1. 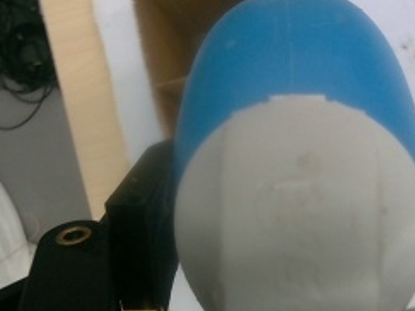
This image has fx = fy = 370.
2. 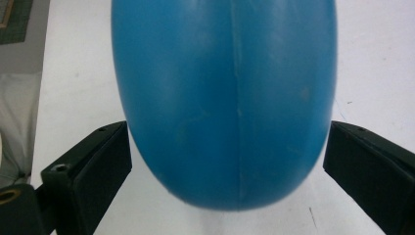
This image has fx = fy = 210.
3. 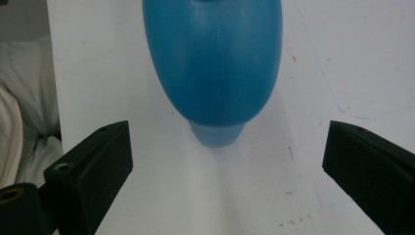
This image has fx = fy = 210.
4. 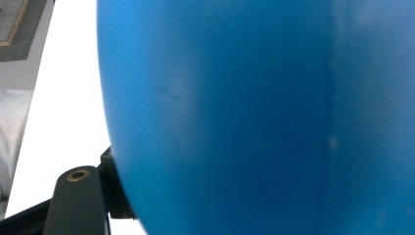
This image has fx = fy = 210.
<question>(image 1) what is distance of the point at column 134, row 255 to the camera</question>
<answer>7.6 cm.</answer>
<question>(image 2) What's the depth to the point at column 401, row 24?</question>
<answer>24.6 cm.</answer>
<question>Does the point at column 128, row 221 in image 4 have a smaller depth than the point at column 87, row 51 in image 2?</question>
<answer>Yep.</answer>
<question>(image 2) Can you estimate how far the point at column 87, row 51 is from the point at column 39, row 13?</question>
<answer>130.4 cm.</answer>
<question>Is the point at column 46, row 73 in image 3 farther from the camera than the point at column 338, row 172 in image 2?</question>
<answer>Yep.</answer>
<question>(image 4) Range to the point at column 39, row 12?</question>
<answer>127.7 cm.</answer>
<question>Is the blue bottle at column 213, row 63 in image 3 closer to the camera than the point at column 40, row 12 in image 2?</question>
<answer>Yep.</answer>
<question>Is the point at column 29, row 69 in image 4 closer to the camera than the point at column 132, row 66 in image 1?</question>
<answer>Nope.</answer>
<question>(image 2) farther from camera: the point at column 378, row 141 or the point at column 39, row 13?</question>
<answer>The point at column 39, row 13.</answer>
